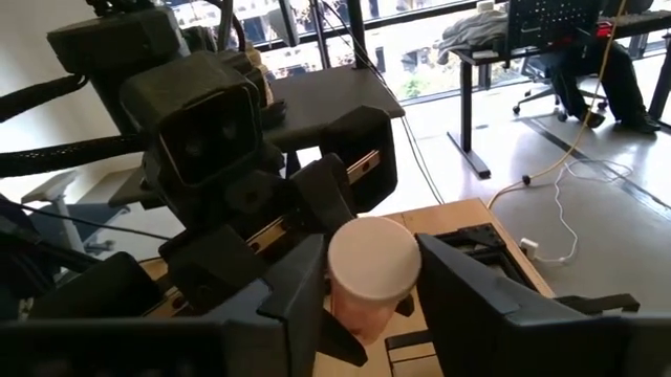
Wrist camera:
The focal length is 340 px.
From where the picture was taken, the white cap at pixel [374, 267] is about 3.6 inches away.
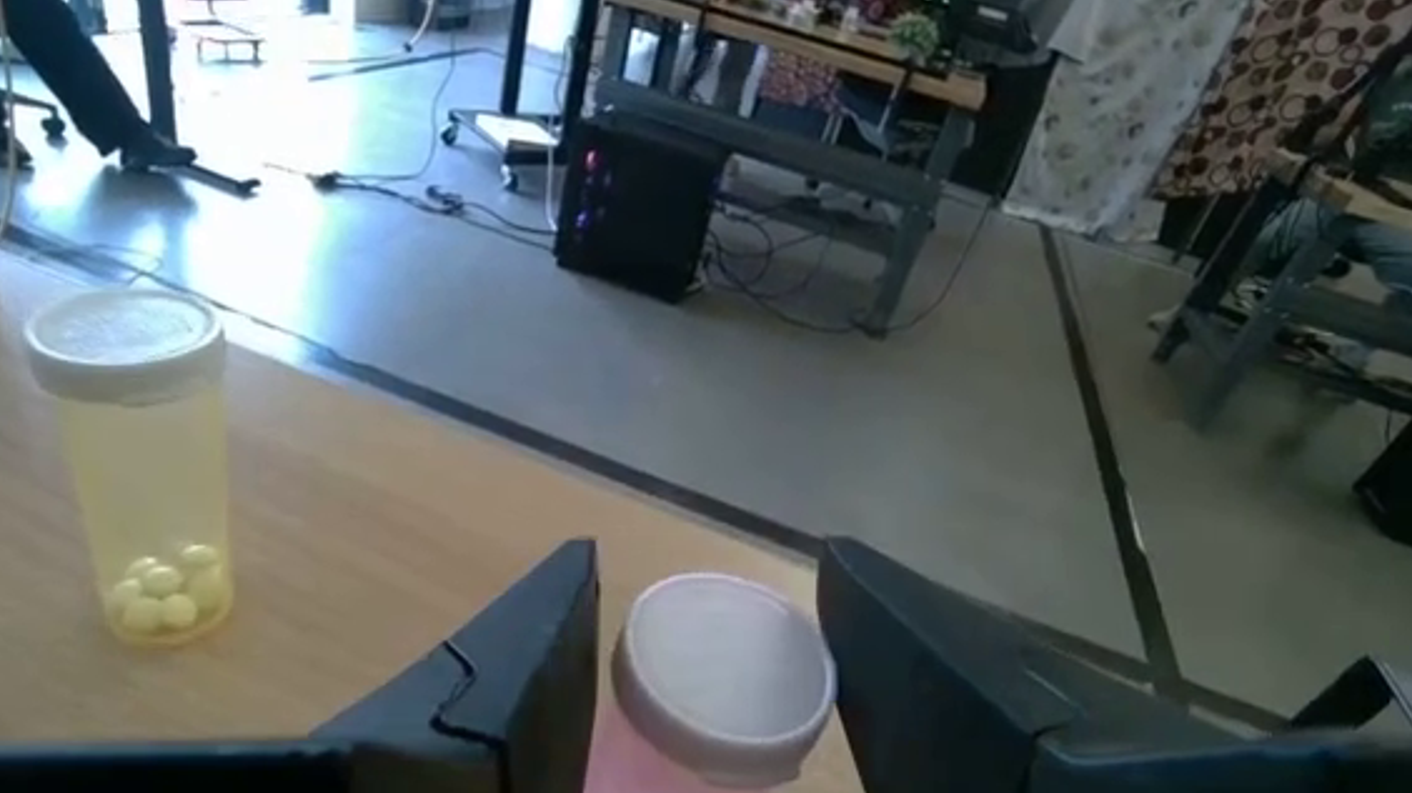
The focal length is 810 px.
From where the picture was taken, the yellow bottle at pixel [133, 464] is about 5.1 inches away.
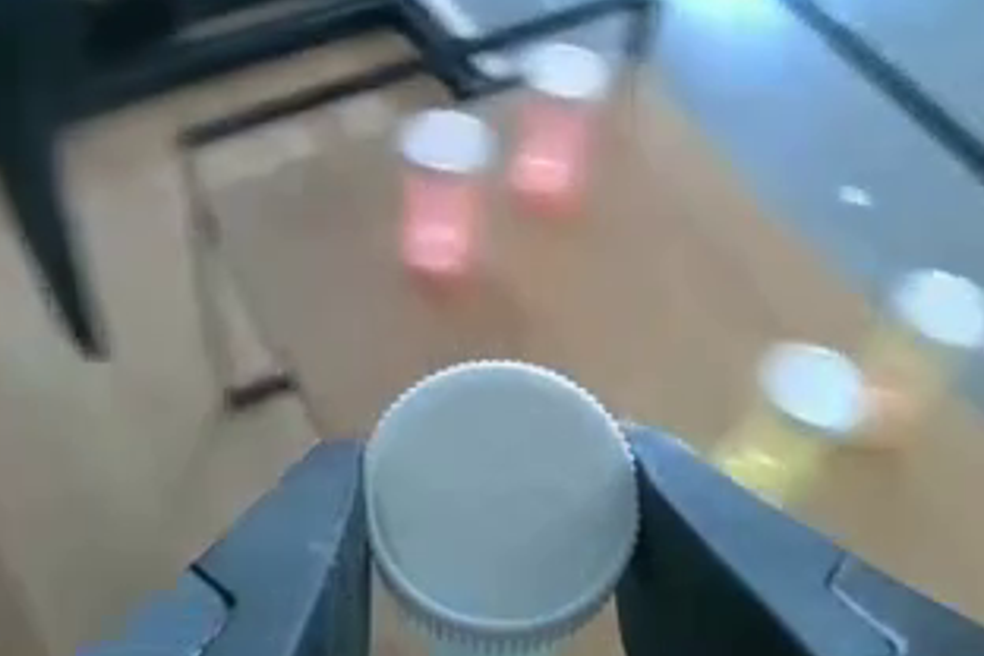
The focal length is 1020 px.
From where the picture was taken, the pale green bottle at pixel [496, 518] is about 3.7 inches away.
